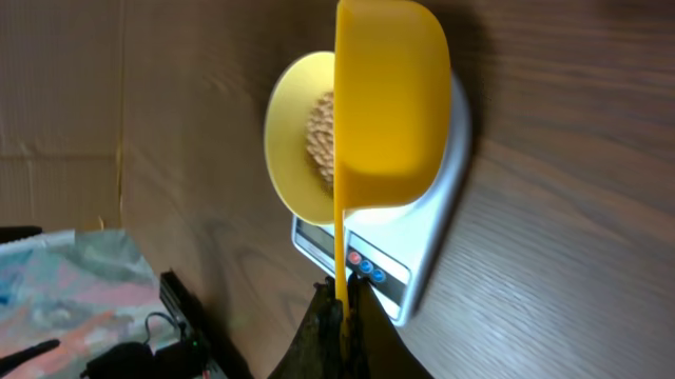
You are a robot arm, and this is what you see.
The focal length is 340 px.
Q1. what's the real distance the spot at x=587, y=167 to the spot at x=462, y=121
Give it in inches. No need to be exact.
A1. 3in

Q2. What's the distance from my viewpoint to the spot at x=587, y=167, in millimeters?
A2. 198mm

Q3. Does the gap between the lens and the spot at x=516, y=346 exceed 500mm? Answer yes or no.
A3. no

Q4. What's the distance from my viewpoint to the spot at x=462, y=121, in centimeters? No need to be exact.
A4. 23cm

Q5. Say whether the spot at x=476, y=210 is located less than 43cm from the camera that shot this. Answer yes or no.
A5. yes

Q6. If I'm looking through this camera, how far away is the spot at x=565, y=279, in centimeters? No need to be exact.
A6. 21cm

